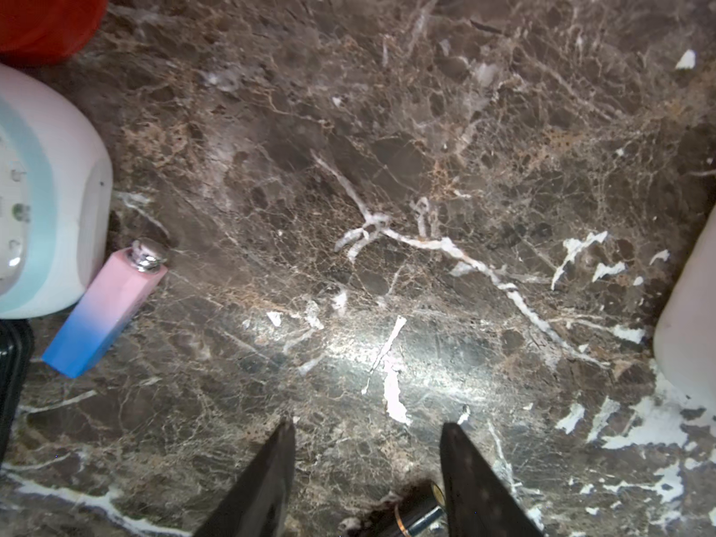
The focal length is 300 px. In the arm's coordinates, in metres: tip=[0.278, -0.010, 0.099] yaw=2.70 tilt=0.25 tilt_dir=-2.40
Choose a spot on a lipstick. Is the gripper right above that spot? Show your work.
Lipstick: pixel (408, 511)
Where the gripper would land: (354, 319)
Offset right in the image ≈ 0.037 m
Offset up in the image ≈ -0.141 m
Image right, in the arm's axes = (cos(yaw), sin(yaw)) = (cos(2.70), sin(2.70)) = (-0.904, 0.427)
Image up, in the arm's axes = (-sin(yaw), cos(yaw)) = (-0.427, -0.904)
Move = offset right · image right + offset up · image up = 0.037 · (-0.904, 0.427) + (-0.141) · (-0.427, -0.904) = (0.027, 0.143) m
Goal = tip + move = (0.278, -0.010) + (0.027, 0.143) = (0.305, 0.133) m
Distance to move = √(0.027² + 0.143²) = 0.146 m
Lined up (within 0.02 m)? 0.146 ≥ 0.02, so no
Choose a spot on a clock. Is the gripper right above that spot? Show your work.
Clock: pixel (40, 185)
Where the gripper would land: (354, 319)
Offset right in the image ≈ -0.128 m
Offset up in the image ≈ 0.073 m
Image right, in the arm's axes = (cos(yaw), sin(yaw)) = (cos(2.70), sin(2.70)) = (-0.904, 0.427)
Image up, in the arm's axes = (-sin(yaw), cos(yaw)) = (-0.427, -0.904)
Move = offset right · image right + offset up · image up = -0.128 · (-0.904, 0.427) + 0.073 · (-0.427, -0.904) = (0.085, -0.121) m
Goal = tip + move = (0.278, -0.010) + (0.085, -0.121) = (0.363, -0.131) m
Distance to move = √(0.085² + (-0.121)²) = 0.148 m
Lined up (within 0.02 m)? 0.148 ≥ 0.02, so no
